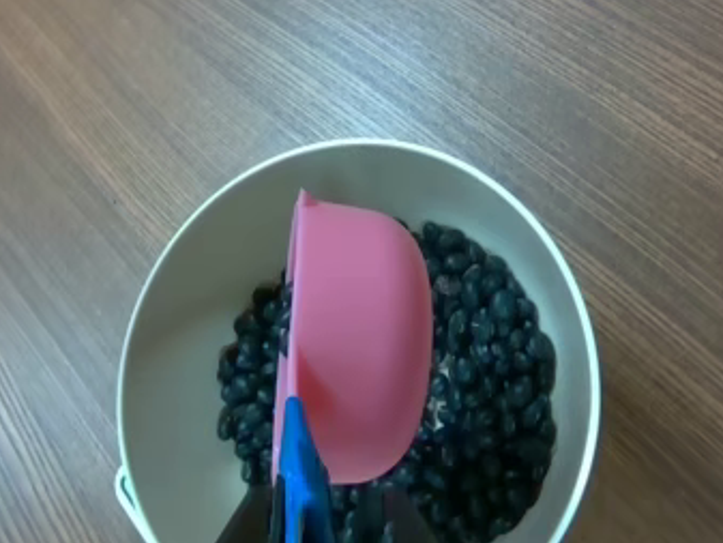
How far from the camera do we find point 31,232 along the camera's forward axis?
1.418 feet

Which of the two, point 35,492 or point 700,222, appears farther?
point 35,492

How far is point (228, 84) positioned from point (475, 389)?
9.39 inches

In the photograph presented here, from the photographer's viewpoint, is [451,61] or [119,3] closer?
[451,61]

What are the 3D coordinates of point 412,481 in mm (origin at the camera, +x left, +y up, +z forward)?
(-18, -76, 253)

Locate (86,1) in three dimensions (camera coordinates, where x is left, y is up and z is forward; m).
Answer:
(0.186, 0.183, 0.460)

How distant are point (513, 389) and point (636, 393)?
6.9 centimetres

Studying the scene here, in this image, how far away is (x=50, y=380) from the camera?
1.313 ft

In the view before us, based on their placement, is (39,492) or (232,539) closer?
(232,539)

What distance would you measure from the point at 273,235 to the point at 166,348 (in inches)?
2.45

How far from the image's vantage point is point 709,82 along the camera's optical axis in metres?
0.302

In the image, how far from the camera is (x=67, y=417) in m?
0.390

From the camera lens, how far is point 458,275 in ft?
0.868

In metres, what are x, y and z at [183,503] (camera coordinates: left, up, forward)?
(0.066, -0.086, 0.254)

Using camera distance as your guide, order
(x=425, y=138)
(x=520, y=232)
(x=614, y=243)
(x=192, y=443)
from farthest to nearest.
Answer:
(x=425, y=138) > (x=614, y=243) > (x=192, y=443) > (x=520, y=232)

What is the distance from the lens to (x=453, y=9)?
355mm

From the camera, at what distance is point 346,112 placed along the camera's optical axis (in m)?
0.365

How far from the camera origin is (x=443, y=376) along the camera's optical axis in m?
0.264

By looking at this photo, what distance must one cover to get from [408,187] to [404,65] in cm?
12.5

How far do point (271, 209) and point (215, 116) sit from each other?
0.149m

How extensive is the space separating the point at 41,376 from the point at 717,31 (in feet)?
1.290

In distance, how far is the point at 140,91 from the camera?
42.3 centimetres

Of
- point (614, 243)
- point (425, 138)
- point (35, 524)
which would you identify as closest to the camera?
point (614, 243)
